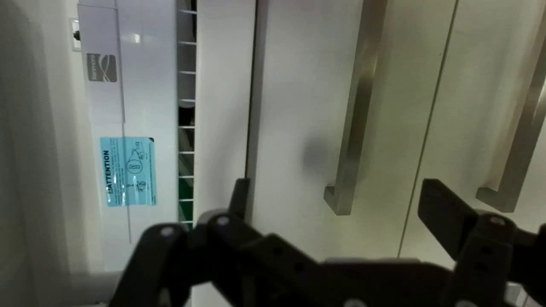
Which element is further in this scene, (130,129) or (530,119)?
(130,129)

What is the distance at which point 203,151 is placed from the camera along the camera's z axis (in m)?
0.225

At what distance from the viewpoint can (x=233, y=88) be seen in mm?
217

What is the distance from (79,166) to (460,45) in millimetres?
890

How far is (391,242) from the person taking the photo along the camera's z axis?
0.970 feet

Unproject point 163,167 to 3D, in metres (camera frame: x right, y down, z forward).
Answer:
(-0.145, 0.017, 0.404)

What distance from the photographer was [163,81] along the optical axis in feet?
1.223

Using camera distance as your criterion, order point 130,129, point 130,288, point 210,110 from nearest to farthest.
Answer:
point 130,288 → point 210,110 → point 130,129

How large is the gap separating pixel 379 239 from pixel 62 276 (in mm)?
986

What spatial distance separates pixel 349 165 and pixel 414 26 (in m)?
0.115

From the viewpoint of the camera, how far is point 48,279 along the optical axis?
90.7 cm

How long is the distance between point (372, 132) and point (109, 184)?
32.6cm

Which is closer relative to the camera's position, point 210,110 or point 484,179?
point 210,110

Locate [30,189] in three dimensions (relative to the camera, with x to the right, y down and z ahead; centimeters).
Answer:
(-64.5, 9.4, 82.3)

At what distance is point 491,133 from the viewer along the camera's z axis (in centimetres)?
28.0

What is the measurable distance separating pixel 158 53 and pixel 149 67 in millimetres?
19

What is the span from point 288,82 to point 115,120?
248 mm

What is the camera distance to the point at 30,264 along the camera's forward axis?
0.879 meters

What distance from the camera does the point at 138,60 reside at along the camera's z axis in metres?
0.360

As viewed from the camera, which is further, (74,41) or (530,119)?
(74,41)

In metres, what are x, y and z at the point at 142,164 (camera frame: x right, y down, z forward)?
(-0.170, 0.013, 0.398)

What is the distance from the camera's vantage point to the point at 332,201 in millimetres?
255

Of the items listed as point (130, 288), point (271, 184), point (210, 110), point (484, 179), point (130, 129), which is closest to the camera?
point (130, 288)
